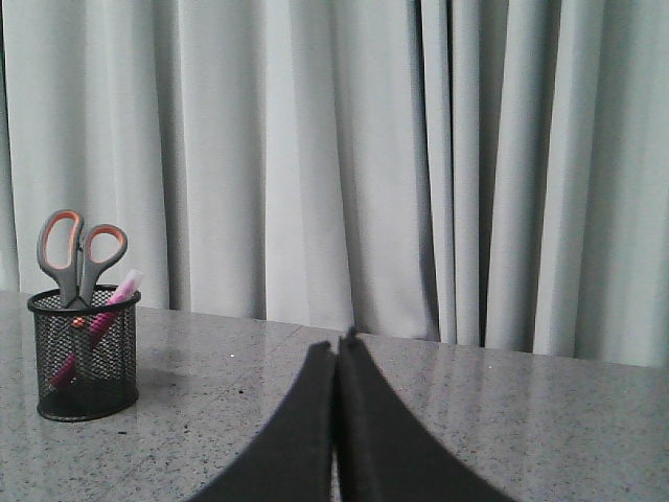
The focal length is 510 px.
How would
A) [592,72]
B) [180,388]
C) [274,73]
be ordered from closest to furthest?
[180,388], [592,72], [274,73]

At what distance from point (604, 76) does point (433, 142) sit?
0.693 ft

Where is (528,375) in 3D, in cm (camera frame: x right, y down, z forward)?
(20.9, 14.9, 56.7)

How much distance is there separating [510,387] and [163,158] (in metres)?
0.570

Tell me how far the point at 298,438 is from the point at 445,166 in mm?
605

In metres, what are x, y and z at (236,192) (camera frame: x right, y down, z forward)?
(-0.146, -0.068, 0.736)

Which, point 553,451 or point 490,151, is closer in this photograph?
point 553,451

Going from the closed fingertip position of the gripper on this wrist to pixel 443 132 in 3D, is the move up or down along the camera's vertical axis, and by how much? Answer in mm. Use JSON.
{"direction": "up", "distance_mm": 167}

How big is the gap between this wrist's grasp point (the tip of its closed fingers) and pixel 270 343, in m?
0.532

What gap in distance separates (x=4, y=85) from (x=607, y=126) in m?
0.859

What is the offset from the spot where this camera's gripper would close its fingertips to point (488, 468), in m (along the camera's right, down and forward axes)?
(0.111, 0.137, 0.266)

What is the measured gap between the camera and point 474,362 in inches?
23.69

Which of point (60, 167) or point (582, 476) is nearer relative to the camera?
point (582, 476)

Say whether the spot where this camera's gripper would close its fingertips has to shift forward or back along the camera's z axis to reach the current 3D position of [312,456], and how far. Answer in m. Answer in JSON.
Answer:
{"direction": "back", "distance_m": 0.047}

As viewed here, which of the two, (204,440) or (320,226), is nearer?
(204,440)

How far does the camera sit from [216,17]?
0.694m

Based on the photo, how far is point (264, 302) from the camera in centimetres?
76.1

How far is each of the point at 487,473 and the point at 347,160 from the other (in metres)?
0.446

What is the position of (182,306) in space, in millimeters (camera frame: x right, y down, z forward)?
(-242, 104, 797)

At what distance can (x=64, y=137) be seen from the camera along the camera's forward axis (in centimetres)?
79.6

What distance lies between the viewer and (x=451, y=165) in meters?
0.655

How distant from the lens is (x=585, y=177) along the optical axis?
0.619 metres

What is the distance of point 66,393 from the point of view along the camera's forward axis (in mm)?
439

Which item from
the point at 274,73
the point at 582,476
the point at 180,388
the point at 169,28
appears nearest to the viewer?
the point at 582,476

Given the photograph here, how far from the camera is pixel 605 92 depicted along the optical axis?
615mm

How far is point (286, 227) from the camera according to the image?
705mm

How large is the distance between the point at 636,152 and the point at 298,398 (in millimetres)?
642
